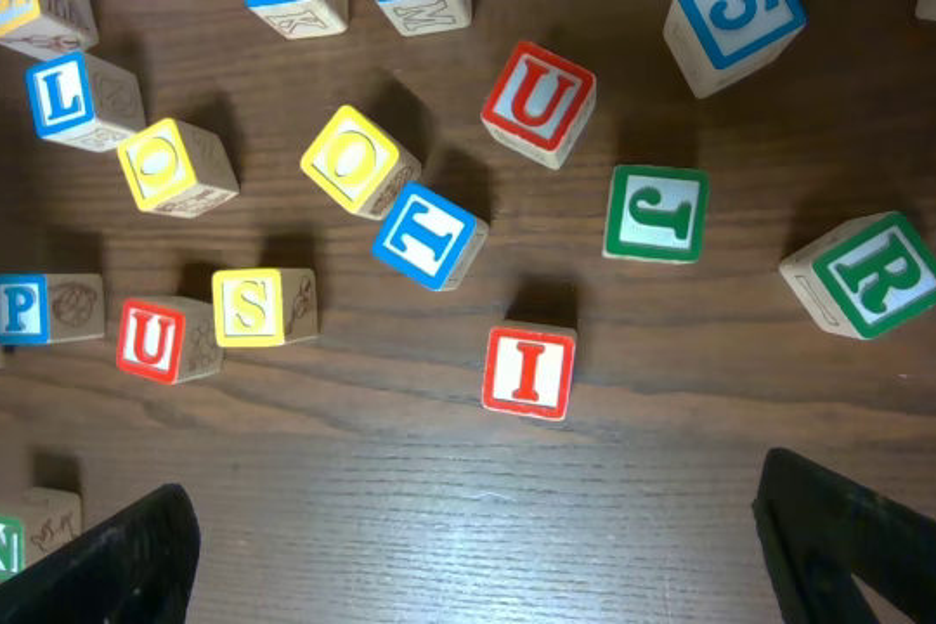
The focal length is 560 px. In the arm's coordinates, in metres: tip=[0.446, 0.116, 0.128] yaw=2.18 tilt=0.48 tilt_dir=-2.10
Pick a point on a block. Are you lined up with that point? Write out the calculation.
Block: pixel (869, 278)
Going straight down, the gripper lands at: (522, 410)
Gap right in the picture ~ 0.106 m
Gap up in the picture ~ 0.045 m
Picture right, in the arm's axes = (cos(yaw), sin(yaw)) = (cos(2.18), sin(2.18)) = (-0.572, 0.820)
Picture up, in the arm's axes = (-sin(yaw), cos(yaw)) = (-0.820, -0.572)
Move = gap right * picture right + gap up * picture up = 0.106 * (-0.572, 0.820) + 0.045 * (-0.820, -0.572) = (-0.098, 0.061) m
Target = tip + move = (0.446, 0.116) + (-0.098, 0.061) = (0.348, 0.177) m
Length of the move = sqrt((-0.098)**2 + 0.061**2) = 0.115 m
Lined up (within 0.02 m)? 0.115 >= 0.02, so no
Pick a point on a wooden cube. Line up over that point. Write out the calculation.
Wooden cube: pixel (25, 526)
Going straight down, the gripper lands at: (522, 410)
Gap right in the picture ~ -0.224 m
Gap up in the picture ~ -0.062 m
Picture right, in the arm's axes = (cos(yaw), sin(yaw)) = (cos(2.18), sin(2.18)) = (-0.572, 0.820)
Picture up, in the arm's axes = (-sin(yaw), cos(yaw)) = (-0.820, -0.572)
Move = gap right * picture right + gap up * picture up = -0.224 * (-0.572, 0.820) + (-0.062) * (-0.820, -0.572) = (0.179, -0.148) m
Target = tip + move = (0.446, 0.116) + (0.179, -0.148) = (0.625, -0.032) m
Length of the move = sqrt(0.179**2 + (-0.148)**2) = 0.232 m
Already lined up (within 0.02 m)? 0.232 >= 0.02, so no
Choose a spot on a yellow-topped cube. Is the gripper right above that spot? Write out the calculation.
Yellow-topped cube: pixel (361, 165)
Going straight down, the gripper lands at: (522, 410)
Gap right in the picture ~ -0.059 m
Gap up in the picture ~ 0.087 m
Picture right, in the arm's axes = (cos(yaw), sin(yaw)) = (cos(2.18), sin(2.18)) = (-0.572, 0.820)
Picture up, in the arm's axes = (-sin(yaw), cos(yaw)) = (-0.820, -0.572)
Move = gap right * picture right + gap up * picture up = -0.059 * (-0.572, 0.820) + 0.087 * (-0.820, -0.572) = (-0.038, -0.098) m
Target = tip + move = (0.446, 0.116) + (-0.038, -0.098) = (0.408, 0.018) m
Length of the move = sqrt((-0.038)**2 + (-0.098)**2) = 0.105 m
Lined up (within 0.02 m)? 0.105 >= 0.02, so no
